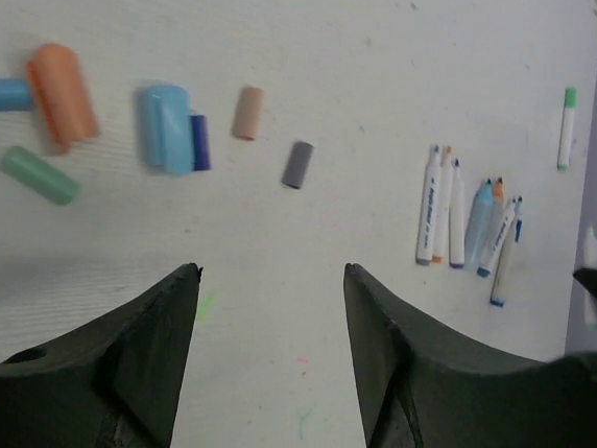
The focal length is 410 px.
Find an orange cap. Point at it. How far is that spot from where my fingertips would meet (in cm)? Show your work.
Where the fingertips would meet: pixel (273, 268), depth ≈ 14.8 cm
Orange cap: pixel (57, 87), depth ≈ 16.5 cm
Forward = object depth - fingertip depth = 16.5 - 14.8 = 1.7 cm
Right of the fingertips ≈ -8.9 cm
Down from the fingertips ≈ -7.1 cm
Straight-line distance = √(forward² + right² + down²) = √(1.7² + (-8.9)² + (-7.1)²) = 11.5 cm
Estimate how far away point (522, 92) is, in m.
0.50
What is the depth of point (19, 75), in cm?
17.3
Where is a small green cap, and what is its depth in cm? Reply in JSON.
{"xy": [571, 93], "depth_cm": 59.5}
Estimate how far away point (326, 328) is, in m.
0.31
